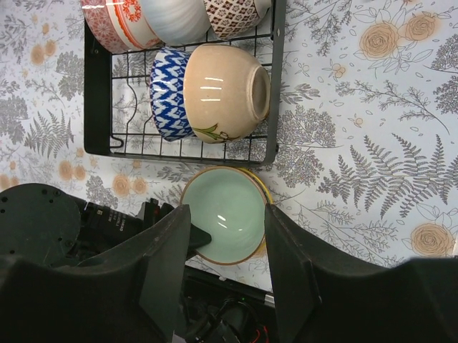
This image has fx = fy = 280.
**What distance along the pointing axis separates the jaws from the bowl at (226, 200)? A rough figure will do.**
~5in

